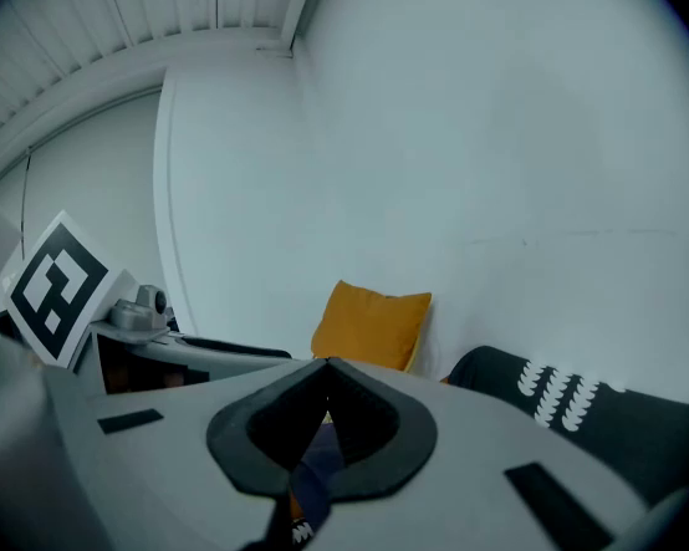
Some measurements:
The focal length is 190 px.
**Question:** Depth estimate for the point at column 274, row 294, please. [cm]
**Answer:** Estimated at 106.7 cm.

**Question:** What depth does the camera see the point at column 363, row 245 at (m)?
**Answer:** Its depth is about 0.837 m.

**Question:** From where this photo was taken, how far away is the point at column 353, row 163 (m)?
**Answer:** It's roughly 0.768 m from the lens.

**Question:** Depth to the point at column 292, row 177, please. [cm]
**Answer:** Its depth is about 103.5 cm.

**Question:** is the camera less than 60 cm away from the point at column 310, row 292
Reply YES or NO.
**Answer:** NO

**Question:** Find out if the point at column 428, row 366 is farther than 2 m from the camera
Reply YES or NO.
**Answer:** NO

